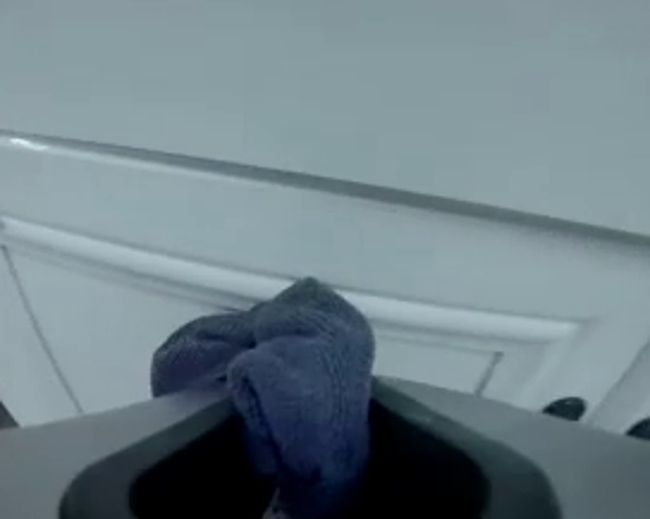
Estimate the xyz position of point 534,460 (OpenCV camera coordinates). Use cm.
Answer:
(4.1, 4.1, 6.3)

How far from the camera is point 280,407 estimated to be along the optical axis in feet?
0.281

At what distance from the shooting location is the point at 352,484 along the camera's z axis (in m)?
0.095

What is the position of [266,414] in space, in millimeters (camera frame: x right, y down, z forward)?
(-14, 38, 86)

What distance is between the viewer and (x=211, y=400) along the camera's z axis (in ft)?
0.289

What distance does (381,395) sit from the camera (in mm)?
96

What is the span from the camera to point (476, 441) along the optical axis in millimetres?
72

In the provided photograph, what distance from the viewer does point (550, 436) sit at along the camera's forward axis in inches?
2.72

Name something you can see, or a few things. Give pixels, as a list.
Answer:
- cloth (285, 379)

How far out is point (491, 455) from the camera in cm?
6.8

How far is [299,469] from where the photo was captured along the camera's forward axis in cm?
8.9
